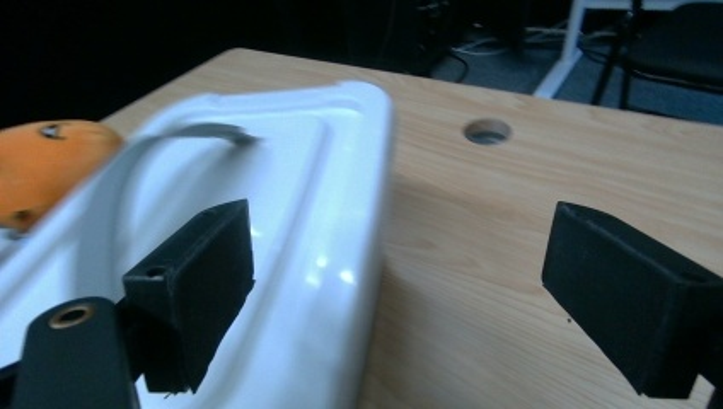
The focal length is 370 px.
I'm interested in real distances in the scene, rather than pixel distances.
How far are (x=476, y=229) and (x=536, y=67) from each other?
1630 millimetres

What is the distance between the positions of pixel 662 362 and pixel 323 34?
1.611 metres

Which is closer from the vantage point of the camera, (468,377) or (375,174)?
(375,174)

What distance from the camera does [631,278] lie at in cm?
7.1

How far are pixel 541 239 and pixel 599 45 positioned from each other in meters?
1.824

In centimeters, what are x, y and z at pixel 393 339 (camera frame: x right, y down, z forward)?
(2.2, 9.2, 25.1)

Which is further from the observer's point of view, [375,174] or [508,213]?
[508,213]

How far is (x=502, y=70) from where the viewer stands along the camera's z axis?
166.9 cm

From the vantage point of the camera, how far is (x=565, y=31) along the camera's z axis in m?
1.679

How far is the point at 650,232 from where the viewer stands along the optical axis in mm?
275

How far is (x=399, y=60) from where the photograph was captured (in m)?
1.673

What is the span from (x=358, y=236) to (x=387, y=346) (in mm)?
122

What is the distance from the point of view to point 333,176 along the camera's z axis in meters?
0.189

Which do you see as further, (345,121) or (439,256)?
(439,256)

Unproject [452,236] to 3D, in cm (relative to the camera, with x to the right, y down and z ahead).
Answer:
(7.7, 2.5, 30.6)

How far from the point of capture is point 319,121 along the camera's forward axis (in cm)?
22.0

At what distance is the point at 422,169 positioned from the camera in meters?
0.372

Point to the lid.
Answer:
[258, 224]
